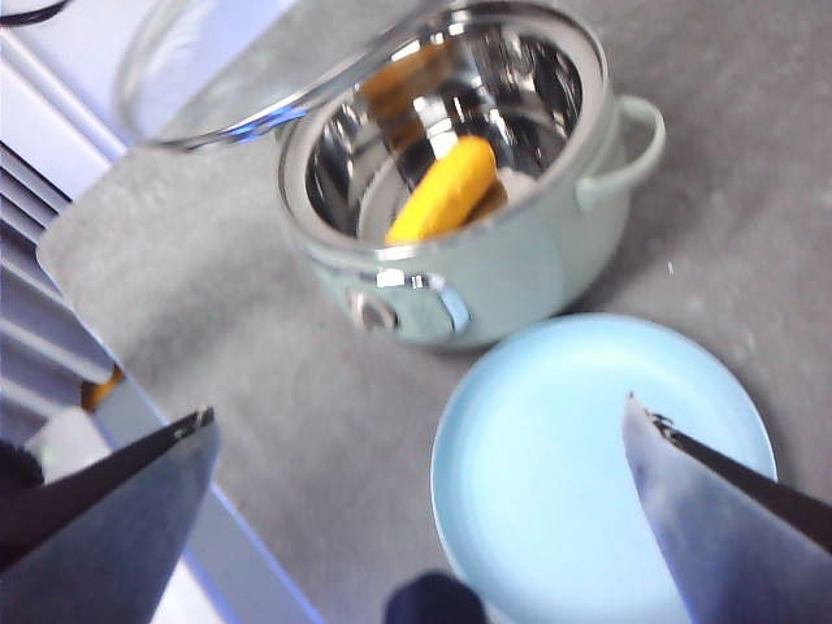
1. If the plate at (592, 455) were picked up and set down at the yellow-orange corn at (442, 191), which way would it have moved across the image: left or right?
[a] right
[b] left
[b]
2. To drag the plate at (592, 455) across to the yellow-orange corn at (442, 191), does it go up or down in the image?
[a] down
[b] up
[b]
3. If the camera-carrying gripper advances 10 cm, do the fingertips travel past the point even with the yellow-orange corn at (442, 191)?
[a] Yes
[b] No
[b]
